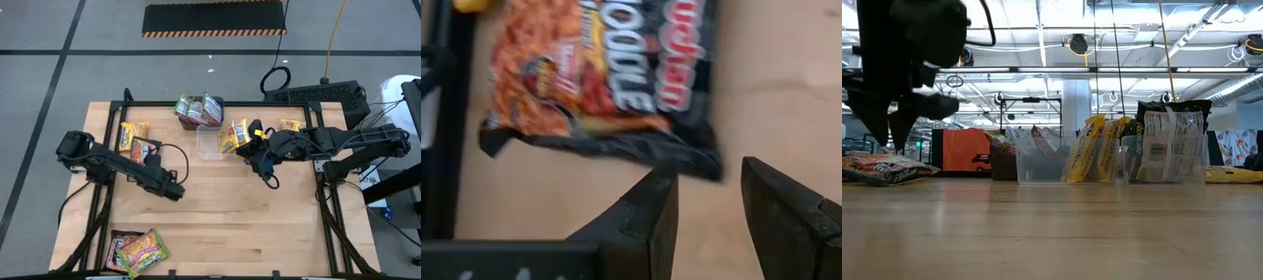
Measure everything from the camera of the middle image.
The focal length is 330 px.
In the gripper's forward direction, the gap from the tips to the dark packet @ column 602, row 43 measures 54 mm.
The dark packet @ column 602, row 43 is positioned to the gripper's left.
